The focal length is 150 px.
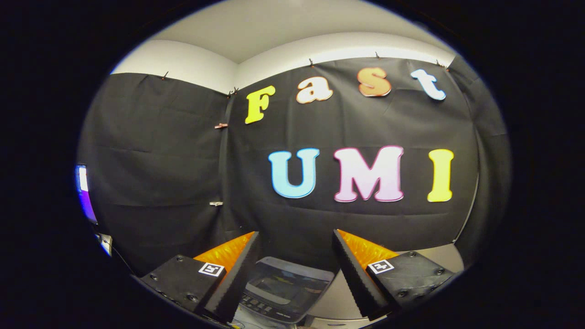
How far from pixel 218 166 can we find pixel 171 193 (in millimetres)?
477

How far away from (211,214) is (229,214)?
0.506ft

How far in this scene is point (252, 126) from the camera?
3.470ft

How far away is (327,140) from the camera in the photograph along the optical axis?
789 millimetres

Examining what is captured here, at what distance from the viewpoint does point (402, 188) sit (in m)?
0.587

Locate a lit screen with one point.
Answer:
(84,191)

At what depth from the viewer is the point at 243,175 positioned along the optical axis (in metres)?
1.056

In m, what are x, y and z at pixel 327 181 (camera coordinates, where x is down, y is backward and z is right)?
(0.064, -0.777, 0.163)

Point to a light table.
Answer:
(438, 254)

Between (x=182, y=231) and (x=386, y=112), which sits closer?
(x=386, y=112)

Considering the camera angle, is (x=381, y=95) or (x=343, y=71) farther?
(x=343, y=71)

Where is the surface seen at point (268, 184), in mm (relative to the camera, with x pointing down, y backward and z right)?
(105, -948, -184)

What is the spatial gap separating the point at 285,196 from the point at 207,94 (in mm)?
1227

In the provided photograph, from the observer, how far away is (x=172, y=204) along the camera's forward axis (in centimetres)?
71.7

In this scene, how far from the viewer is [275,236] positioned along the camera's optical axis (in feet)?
2.924

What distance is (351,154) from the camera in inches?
28.46

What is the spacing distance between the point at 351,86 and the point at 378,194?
0.717m

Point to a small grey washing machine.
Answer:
(285, 288)

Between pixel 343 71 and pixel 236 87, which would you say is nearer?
pixel 343 71

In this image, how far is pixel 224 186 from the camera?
3.614 ft
